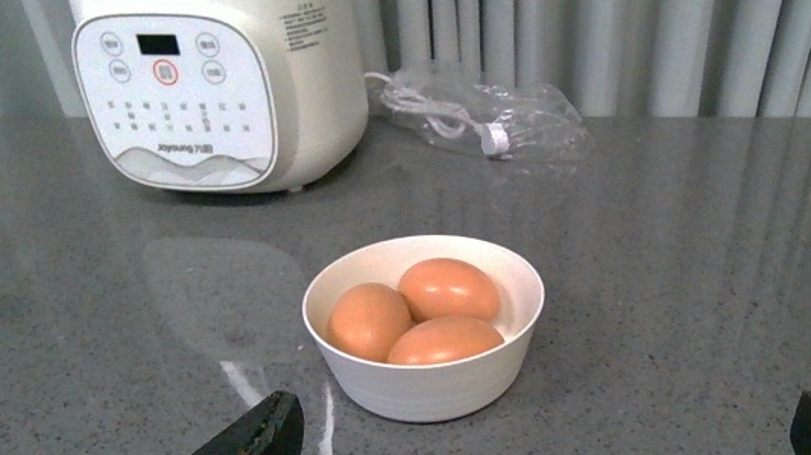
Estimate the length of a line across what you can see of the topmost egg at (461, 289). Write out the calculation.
True size ≈ 5.3 cm
Endpoints: (398, 288), (497, 290)
Apparent size = √((497 - 398)² + (290 - 288)²) = 99 px
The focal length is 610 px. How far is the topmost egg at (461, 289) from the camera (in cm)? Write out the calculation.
Depth = focal length · true size / apparent size = 610 · 5.3 / 99 = 32.7 cm
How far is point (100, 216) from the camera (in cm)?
49.0
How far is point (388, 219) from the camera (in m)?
0.478
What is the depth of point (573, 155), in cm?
59.1
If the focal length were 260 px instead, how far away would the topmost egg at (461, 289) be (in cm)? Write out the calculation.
Depth = focal length · true size / apparent size = 260 · 5.3 / 99 = 13.9 cm
